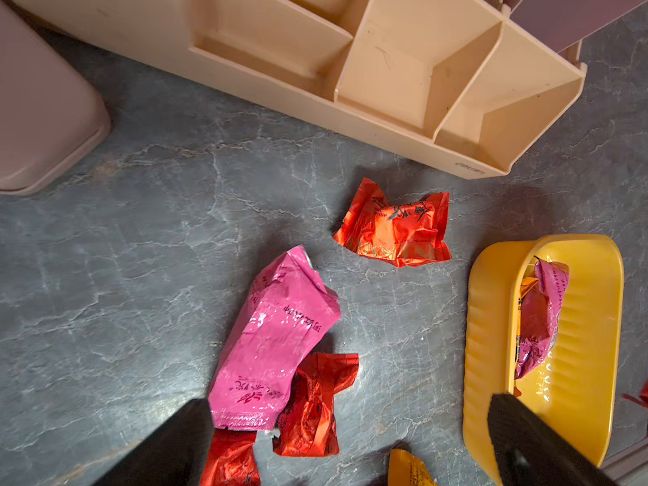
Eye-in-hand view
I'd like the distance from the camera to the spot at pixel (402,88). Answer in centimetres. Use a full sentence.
Looking through the camera, the spot at pixel (402,88) is about 22 centimetres away.
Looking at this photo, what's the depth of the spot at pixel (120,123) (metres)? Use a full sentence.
The spot at pixel (120,123) sits 0.19 metres from the camera.
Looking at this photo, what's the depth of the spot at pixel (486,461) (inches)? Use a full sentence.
The spot at pixel (486,461) appears at a camera distance of 10 inches.
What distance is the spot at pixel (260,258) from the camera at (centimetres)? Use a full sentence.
The range from the camera to the spot at pixel (260,258) is 22 centimetres.
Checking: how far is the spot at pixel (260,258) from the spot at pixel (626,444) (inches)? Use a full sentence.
The Euclidean distance from the spot at pixel (260,258) to the spot at pixel (626,444) measures 25 inches.
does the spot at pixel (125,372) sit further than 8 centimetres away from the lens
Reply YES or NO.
YES
